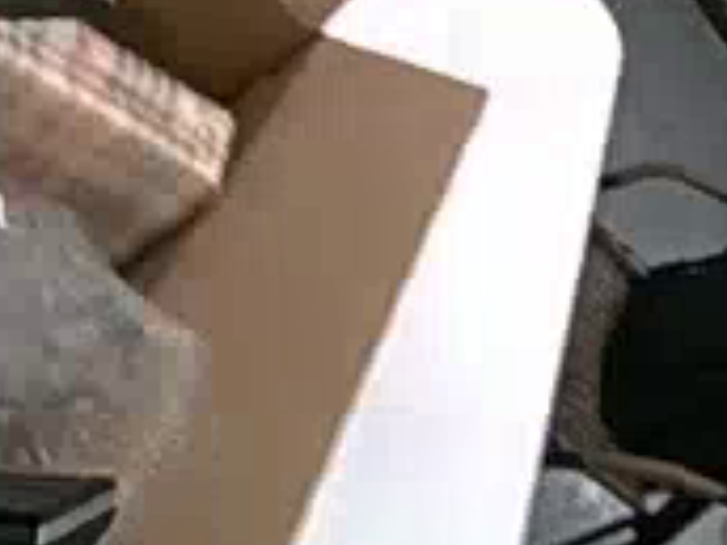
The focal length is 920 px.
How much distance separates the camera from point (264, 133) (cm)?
39.3

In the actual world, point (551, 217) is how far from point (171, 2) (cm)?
35.9

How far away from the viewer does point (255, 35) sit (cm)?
43.9

